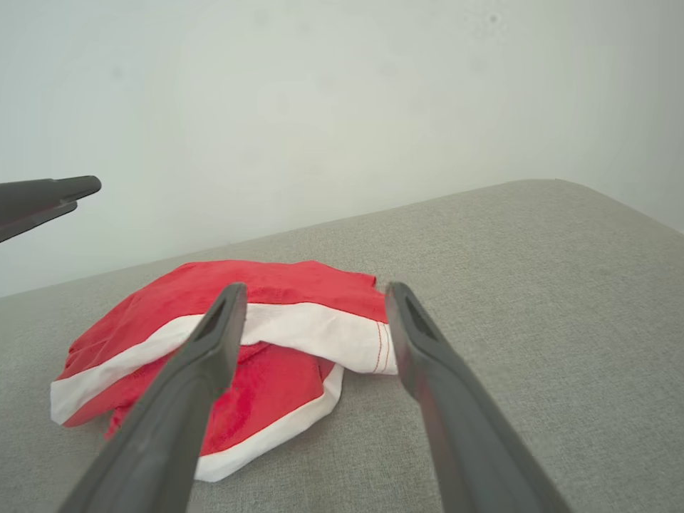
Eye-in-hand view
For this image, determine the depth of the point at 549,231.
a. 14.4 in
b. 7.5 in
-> a. 14.4 in
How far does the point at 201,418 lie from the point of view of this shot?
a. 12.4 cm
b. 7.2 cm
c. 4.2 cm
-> b. 7.2 cm
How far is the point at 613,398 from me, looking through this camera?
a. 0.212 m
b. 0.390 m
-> a. 0.212 m
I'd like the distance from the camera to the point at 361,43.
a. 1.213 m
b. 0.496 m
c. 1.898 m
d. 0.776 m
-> b. 0.496 m
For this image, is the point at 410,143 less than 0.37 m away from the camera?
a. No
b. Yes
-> a. No
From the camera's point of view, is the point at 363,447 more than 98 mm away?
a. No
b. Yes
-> b. Yes
